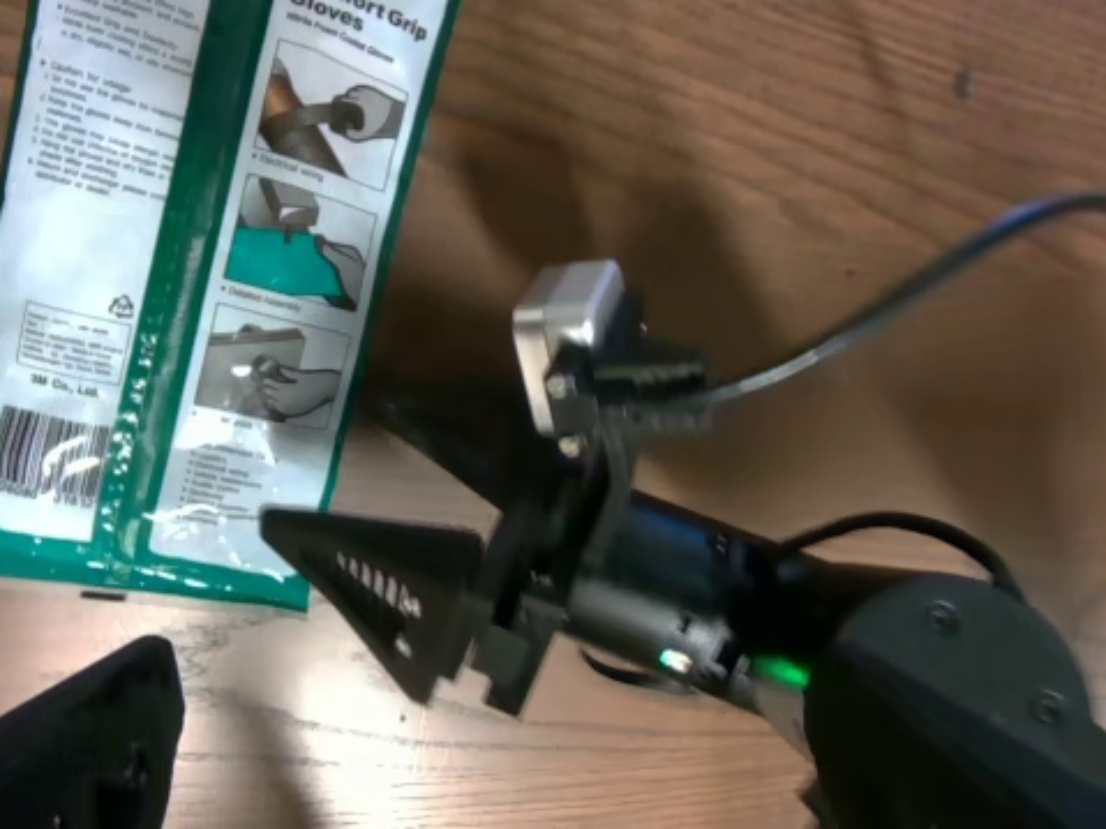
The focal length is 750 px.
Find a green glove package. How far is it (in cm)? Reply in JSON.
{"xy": [218, 114], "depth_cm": 26.1}
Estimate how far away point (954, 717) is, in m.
0.071
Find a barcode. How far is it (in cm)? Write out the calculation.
Location: (49, 449)
Edges: (39, 497), (56, 418)
Size in the image = √((56 - 39)² + (497 - 418)²) = 81 px
True size ≈ 3.0 cm
Distance from the camera = focal length · true size / size in the image = 750 · 3.0 / 81 = 27.8 cm
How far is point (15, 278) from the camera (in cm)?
25.5
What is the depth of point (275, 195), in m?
0.271
